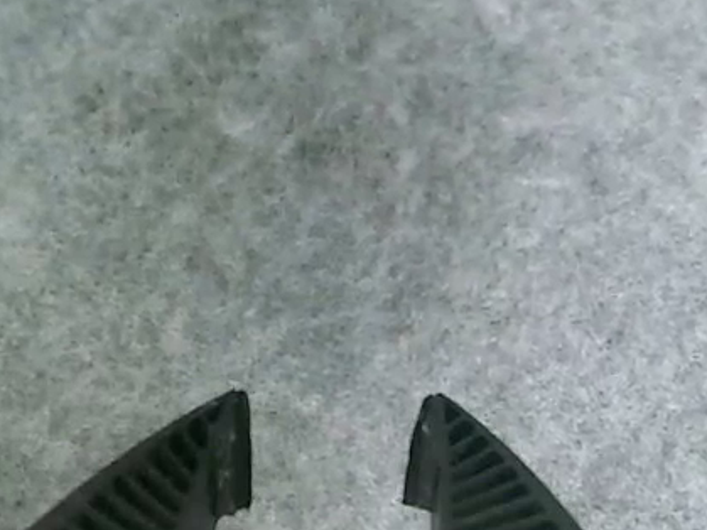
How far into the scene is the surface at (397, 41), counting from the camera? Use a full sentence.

Measured from the camera, the surface at (397, 41) is 14.8 centimeters away.

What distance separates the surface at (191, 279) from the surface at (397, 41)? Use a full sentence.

A straight line from the surface at (191, 279) to the surface at (397, 41) would be 6.0 centimeters long.

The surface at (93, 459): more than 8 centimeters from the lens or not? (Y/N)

Y.

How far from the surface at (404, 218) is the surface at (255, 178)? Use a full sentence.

The distance from the surface at (255, 178) to the surface at (404, 218) is 3.0 centimeters.

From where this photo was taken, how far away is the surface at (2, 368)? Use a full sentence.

The surface at (2, 368) has a depth from the camera of 14.1 centimeters.

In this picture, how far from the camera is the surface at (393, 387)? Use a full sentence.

The camera depth at the surface at (393, 387) is 15.2 centimeters.

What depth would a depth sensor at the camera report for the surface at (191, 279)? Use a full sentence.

From the look of it, the surface at (191, 279) is 14.5 centimeters from the camera.

